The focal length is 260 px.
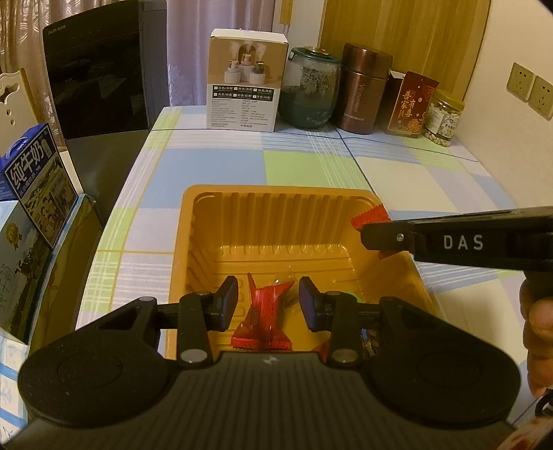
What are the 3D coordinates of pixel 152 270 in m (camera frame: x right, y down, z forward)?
(-0.124, 0.054, 0.251)

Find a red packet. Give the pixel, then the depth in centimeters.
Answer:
(411, 103), 49.6 centimeters

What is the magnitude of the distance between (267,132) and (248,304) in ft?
1.144

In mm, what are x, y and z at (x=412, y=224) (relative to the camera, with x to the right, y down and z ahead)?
(76, 3, 123)

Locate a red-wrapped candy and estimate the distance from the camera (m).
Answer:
[264,320], 0.201 m

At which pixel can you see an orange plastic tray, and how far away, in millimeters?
[276, 189], 263 millimeters

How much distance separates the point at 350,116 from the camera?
1.675 ft

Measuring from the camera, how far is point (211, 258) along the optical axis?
0.257 metres

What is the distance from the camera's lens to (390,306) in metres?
0.085

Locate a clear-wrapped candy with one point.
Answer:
(292, 295)

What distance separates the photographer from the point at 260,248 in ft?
0.952

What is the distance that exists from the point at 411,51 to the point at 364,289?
60.3cm

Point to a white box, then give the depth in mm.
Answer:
(245,86), 413 mm

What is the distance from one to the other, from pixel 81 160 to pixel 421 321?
909 mm

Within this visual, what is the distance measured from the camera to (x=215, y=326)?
0.099 metres

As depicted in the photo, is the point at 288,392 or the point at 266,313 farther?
the point at 266,313

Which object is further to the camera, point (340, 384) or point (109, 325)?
point (109, 325)

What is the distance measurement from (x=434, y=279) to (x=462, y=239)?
0.805 ft

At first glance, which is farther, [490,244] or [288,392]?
[490,244]

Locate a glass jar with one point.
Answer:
[307,93]

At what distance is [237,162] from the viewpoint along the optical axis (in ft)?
1.319

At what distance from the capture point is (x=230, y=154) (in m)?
0.416

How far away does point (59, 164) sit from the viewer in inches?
21.81
